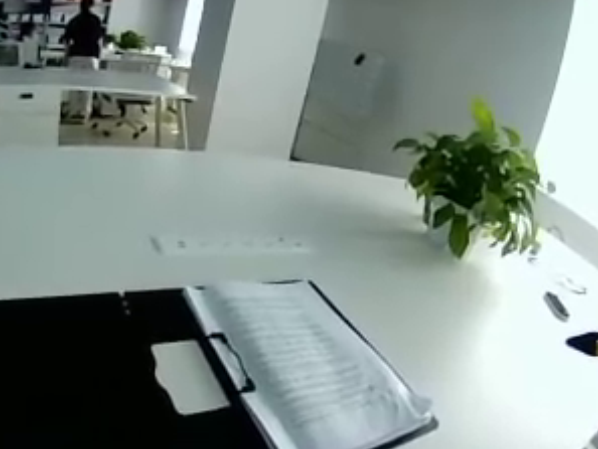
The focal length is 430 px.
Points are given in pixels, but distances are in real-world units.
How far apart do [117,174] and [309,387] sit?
2.319 feet

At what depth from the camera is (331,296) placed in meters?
0.67

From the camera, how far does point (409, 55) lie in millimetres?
3159

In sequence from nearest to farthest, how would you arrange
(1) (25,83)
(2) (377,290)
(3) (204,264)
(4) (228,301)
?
1. (4) (228,301)
2. (3) (204,264)
3. (2) (377,290)
4. (1) (25,83)

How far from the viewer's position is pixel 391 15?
3309 mm

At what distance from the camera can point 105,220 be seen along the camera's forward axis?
2.280 feet

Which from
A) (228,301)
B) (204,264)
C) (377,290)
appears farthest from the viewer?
(377,290)

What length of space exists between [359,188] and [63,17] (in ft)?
16.90

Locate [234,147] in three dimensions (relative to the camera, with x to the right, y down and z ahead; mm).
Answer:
(-480, -595, 3216)

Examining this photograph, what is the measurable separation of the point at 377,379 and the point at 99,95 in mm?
4666

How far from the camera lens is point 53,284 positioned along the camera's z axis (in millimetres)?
489

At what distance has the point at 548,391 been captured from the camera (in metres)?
0.60

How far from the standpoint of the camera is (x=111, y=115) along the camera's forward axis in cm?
436.6

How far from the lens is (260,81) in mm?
3060

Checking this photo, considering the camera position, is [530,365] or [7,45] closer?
[530,365]

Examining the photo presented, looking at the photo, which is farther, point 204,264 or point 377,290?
point 377,290

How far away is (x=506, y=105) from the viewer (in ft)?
8.31

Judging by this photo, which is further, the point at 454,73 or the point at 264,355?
the point at 454,73

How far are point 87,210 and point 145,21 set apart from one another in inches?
269.80

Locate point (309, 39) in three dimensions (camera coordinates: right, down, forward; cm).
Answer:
(13.0, -144.7, 310.7)

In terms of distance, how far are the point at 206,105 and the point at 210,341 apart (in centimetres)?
282.0

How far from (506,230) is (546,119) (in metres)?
1.81

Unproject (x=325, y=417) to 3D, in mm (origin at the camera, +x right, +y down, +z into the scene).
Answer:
(33, 197, 407)
